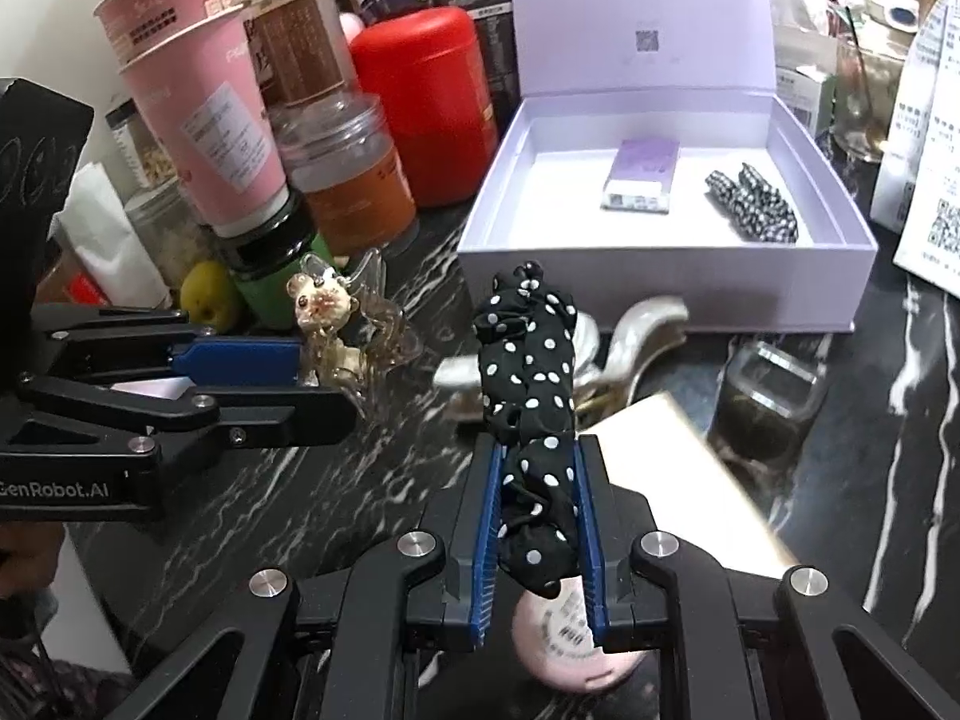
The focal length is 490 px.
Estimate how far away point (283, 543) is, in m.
0.203
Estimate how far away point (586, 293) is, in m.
0.253
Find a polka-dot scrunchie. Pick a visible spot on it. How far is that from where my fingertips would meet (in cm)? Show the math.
Where the fingertips would meet: pixel (541, 453), depth ~ 12.9 cm
Polka-dot scrunchie: pixel (523, 326), depth ~ 14.1 cm
Forward = object depth - fingertip depth = 14.1 - 12.9 = 1.2 cm
Right of the fingertips ~ -0.5 cm
Down from the fingertips ~ -3.4 cm
Total distance = sqrt(forward**2 + right**2 + down**2) = sqrt(1.2**2 + (-0.5)**2 + (-3.4)**2) = 3.6 cm
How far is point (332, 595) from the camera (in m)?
0.068
